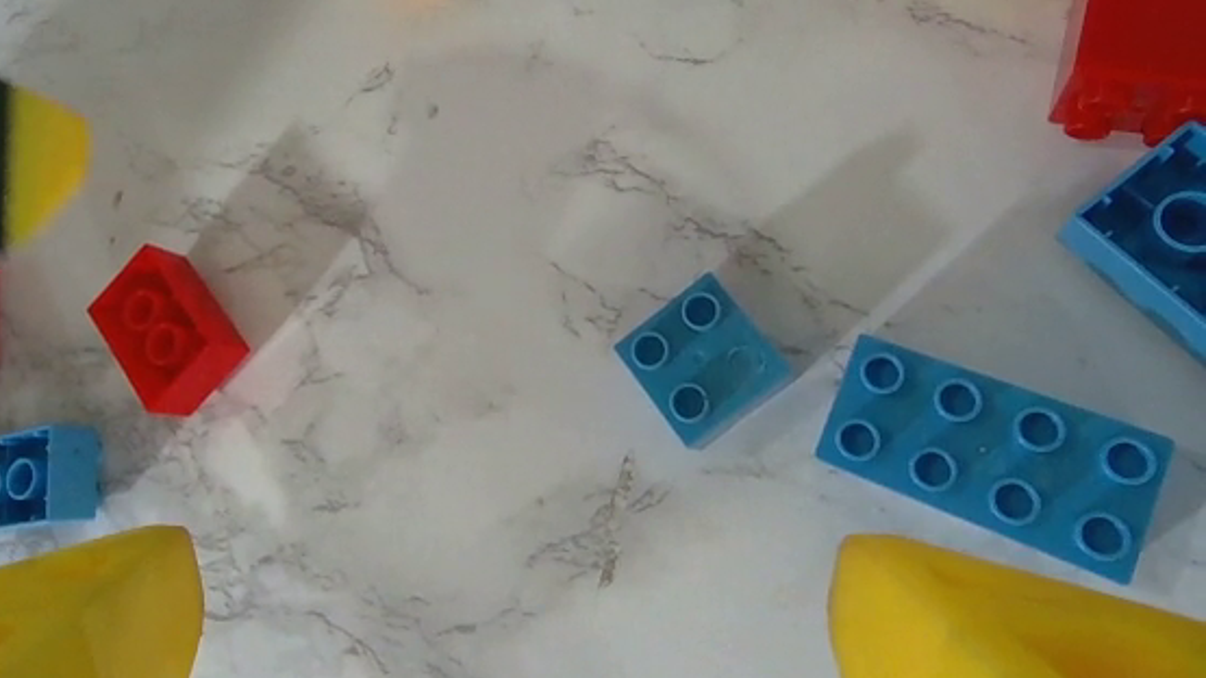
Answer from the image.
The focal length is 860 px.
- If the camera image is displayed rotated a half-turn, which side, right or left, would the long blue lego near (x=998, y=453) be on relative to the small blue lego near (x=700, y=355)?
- Left.
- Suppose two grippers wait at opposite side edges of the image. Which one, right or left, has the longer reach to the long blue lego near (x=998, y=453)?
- Left.
